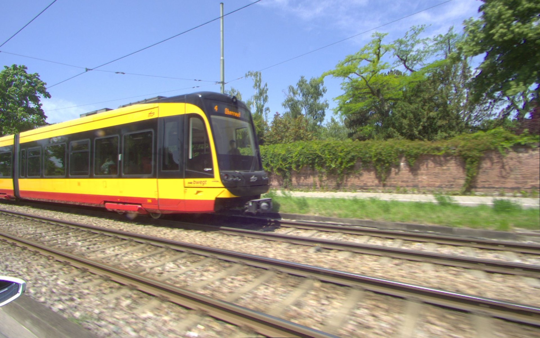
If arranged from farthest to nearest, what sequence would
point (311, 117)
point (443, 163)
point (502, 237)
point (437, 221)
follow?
1. point (311, 117)
2. point (443, 163)
3. point (437, 221)
4. point (502, 237)

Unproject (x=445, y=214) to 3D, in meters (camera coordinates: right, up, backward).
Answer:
(4.67, -1.03, -7.37)

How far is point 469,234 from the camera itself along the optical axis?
6.02 meters

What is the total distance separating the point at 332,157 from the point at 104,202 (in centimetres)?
1061

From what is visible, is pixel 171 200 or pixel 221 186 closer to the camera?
pixel 221 186

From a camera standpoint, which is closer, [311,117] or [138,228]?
[138,228]

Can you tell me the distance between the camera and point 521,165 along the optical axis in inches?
442

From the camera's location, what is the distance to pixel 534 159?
11.0 m

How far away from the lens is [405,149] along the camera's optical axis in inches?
513

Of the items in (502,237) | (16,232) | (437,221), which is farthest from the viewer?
(16,232)

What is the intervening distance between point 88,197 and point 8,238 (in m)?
3.19

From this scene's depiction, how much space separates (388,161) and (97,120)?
12357mm

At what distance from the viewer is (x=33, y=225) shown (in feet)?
28.0

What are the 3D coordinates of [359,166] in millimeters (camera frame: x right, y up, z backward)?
(4637, 382, -14346)

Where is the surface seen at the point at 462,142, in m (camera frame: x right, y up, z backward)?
(8.48, 1.34, -12.17)

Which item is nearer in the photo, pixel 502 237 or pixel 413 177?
pixel 502 237

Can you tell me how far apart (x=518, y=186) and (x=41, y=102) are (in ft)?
198

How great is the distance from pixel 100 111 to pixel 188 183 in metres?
5.56

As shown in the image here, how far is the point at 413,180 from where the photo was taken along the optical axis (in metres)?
13.1

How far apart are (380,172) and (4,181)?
757 inches

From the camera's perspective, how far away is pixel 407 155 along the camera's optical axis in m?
13.2

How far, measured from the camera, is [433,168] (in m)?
12.7

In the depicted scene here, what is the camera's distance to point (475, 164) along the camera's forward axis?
1177 centimetres
